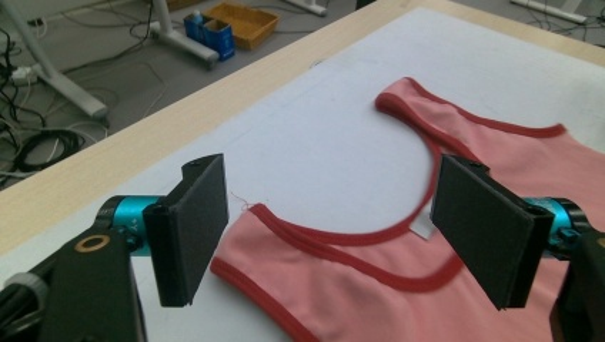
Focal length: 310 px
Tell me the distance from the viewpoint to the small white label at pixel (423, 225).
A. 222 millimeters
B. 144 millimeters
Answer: A
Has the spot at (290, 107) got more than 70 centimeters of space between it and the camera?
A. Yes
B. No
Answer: B
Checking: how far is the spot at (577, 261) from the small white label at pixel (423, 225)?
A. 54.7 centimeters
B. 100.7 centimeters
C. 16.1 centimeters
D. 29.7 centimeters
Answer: C
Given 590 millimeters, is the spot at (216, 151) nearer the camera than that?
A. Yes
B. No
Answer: A
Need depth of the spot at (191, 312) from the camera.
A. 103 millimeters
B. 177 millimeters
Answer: B
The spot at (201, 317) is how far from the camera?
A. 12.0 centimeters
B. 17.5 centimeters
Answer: B
